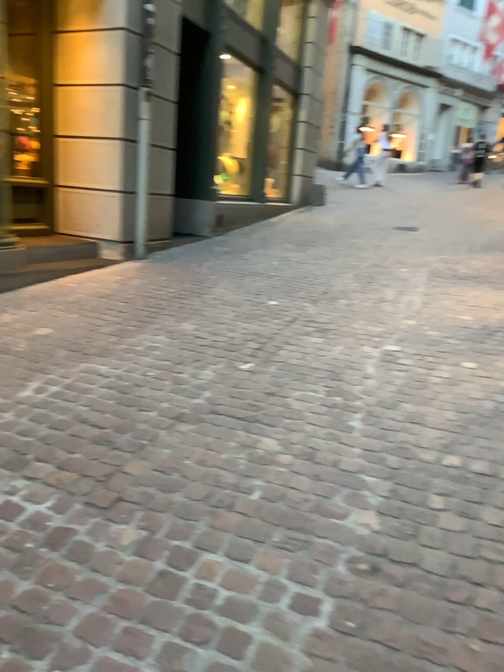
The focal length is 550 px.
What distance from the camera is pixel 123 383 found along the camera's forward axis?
2.80 m

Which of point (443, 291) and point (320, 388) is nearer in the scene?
point (320, 388)

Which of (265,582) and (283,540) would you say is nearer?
(265,582)

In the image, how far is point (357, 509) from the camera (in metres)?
1.90

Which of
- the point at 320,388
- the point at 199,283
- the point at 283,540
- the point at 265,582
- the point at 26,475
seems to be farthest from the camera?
the point at 199,283

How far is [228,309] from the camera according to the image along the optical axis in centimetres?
409

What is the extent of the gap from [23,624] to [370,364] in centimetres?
226

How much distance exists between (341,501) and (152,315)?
2289 millimetres

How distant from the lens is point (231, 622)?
1.43 meters

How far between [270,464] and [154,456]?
455 millimetres

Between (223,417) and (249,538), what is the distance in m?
0.82

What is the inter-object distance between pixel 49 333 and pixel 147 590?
2.24 metres

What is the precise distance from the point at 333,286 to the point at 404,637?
12.0 feet

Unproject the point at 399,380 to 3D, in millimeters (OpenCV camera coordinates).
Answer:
(801, 282, 2990)

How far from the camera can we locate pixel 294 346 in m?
3.43

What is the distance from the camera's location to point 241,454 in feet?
7.27

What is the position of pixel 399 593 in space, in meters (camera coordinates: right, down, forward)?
(0.41, 0.74, 1.55)

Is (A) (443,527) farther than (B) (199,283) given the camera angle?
No

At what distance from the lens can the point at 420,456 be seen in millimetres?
2254

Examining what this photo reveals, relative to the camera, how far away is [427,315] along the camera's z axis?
4.17 meters

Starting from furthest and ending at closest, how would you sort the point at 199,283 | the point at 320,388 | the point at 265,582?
the point at 199,283
the point at 320,388
the point at 265,582

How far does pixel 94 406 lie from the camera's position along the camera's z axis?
2.54 m

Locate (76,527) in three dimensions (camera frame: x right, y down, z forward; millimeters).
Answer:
(-556, 633, 1758)
